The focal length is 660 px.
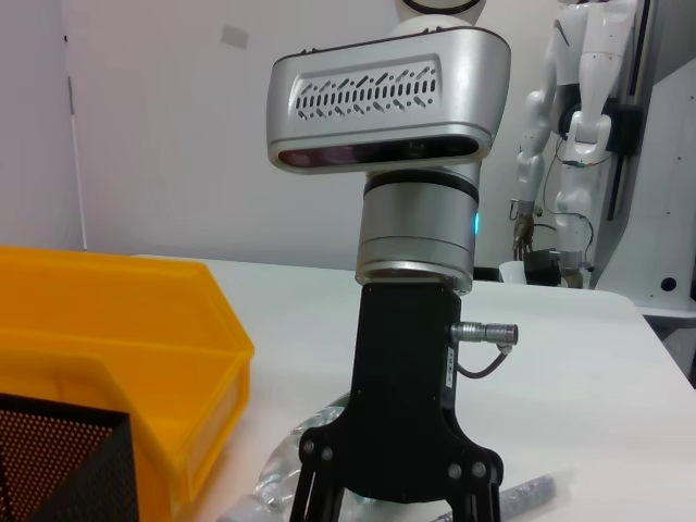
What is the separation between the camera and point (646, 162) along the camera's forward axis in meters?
1.816

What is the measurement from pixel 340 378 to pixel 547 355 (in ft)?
0.638

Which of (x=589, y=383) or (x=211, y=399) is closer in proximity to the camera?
(x=211, y=399)

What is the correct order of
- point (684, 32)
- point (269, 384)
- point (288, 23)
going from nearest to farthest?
point (269, 384), point (288, 23), point (684, 32)

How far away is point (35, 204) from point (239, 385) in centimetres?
41.8

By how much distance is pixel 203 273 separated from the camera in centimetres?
43.6

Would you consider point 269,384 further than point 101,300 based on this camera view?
Yes

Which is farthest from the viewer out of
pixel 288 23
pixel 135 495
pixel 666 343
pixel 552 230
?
pixel 552 230

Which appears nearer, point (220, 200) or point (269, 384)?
point (269, 384)

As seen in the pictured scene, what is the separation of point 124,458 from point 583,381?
0.401m

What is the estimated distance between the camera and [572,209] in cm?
175.3

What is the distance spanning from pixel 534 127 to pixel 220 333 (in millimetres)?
1903

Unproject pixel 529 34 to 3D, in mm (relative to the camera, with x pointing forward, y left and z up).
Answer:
(2342, -660, 805)

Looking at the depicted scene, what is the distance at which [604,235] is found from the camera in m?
1.922

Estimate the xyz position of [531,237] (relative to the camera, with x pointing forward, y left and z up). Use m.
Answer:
(2.294, -0.657, 0.090)

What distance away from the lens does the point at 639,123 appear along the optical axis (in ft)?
5.885

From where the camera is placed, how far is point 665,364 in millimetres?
588

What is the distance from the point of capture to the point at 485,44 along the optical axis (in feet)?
0.694

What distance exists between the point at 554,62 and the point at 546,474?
1749 millimetres

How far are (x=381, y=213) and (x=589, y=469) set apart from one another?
11.22 inches

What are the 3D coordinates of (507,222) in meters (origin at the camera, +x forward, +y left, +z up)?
(2.593, -0.650, 0.162)

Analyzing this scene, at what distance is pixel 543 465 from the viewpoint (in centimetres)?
44.4

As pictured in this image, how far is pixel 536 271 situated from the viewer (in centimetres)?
202.2
